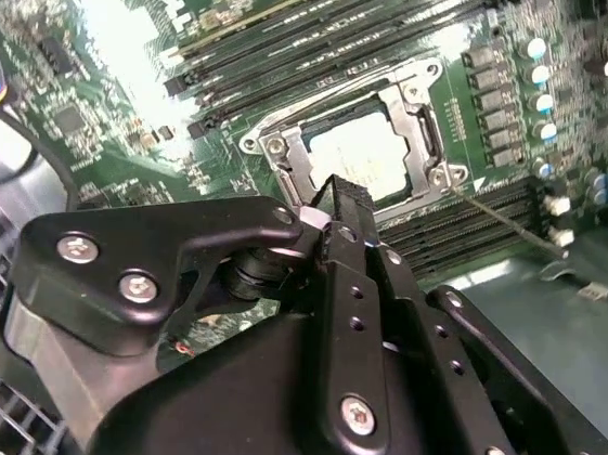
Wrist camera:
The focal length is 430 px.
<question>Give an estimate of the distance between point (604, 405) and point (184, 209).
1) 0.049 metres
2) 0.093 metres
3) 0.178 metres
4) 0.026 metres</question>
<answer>3) 0.178 metres</answer>
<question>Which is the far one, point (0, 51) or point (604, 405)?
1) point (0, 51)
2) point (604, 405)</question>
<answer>1) point (0, 51)</answer>
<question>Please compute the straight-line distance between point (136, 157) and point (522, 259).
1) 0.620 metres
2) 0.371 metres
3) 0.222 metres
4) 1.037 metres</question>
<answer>3) 0.222 metres</answer>
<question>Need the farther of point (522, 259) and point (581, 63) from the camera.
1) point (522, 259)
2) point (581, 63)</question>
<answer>1) point (522, 259)</answer>
